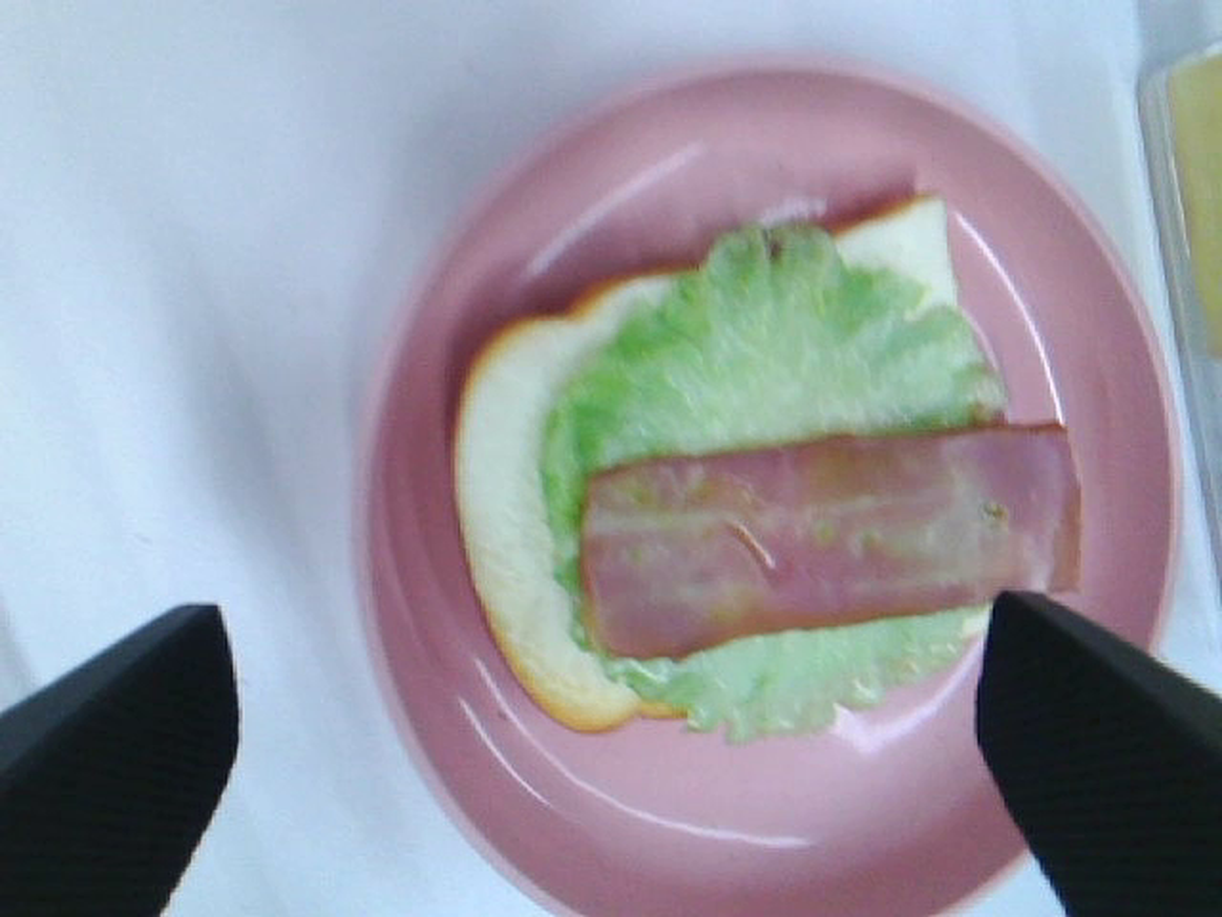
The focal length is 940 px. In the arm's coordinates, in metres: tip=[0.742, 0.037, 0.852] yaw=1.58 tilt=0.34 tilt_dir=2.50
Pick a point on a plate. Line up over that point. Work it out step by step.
Plate: pixel (871, 816)
Going straight down, the gripper lands at: (514, 522)
Error right in the image: about 0.099 m
Error up in the image: about -0.085 m
Image right, in the arm's axes = (cos(yaw), sin(yaw)) = (cos(1.58), sin(1.58)) = (-0.009, 1.000)
Image up, in the arm's axes = (-sin(yaw), cos(yaw)) = (-1.000, -0.009)
Move = error right * image right + error up * image up = 0.099 * (-0.009, 1.000) + (-0.085) * (-1.000, -0.009) = (0.084, 0.100) m
New position = tip + move = (0.742, 0.037) + (0.084, 0.100) = (0.826, 0.137) m
Length of the move = sqrt(0.084^2 + 0.100^2) = 0.131 m
Already lined up (within 0.02 m)? 0.131 >= 0.02, so no
